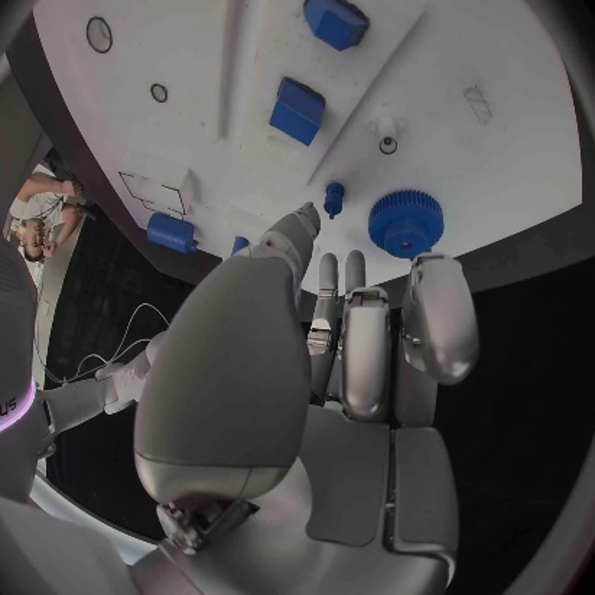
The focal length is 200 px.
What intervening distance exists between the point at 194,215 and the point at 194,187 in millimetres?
57

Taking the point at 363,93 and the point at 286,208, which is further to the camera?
the point at 286,208

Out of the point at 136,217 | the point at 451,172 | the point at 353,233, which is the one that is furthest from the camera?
the point at 136,217

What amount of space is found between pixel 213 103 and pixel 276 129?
39mm

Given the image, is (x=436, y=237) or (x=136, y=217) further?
(x=136, y=217)

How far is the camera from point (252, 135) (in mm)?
101

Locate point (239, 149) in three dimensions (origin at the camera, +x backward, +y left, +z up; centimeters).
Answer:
(-12.1, 4.1, 8.5)

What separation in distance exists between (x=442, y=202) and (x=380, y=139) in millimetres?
68

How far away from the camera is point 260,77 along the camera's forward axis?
70 mm

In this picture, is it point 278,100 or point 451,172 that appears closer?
point 278,100

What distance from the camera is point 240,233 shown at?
207 millimetres

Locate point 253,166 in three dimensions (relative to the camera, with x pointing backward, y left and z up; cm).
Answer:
(-12.5, 3.0, 7.4)

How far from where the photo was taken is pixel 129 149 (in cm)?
11.4

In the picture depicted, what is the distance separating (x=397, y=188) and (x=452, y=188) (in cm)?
4.1

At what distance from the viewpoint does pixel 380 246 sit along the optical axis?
16.8 cm

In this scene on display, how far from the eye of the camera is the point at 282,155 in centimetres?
11.3

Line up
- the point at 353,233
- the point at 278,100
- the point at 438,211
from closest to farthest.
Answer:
the point at 278,100 < the point at 438,211 < the point at 353,233

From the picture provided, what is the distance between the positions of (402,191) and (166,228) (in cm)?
25.9

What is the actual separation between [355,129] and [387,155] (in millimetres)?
25

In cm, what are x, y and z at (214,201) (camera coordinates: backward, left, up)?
(-18.3, 8.5, 8.0)

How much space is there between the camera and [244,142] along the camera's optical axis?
0.347 feet

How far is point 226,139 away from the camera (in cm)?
11.4

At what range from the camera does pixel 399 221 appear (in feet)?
0.44
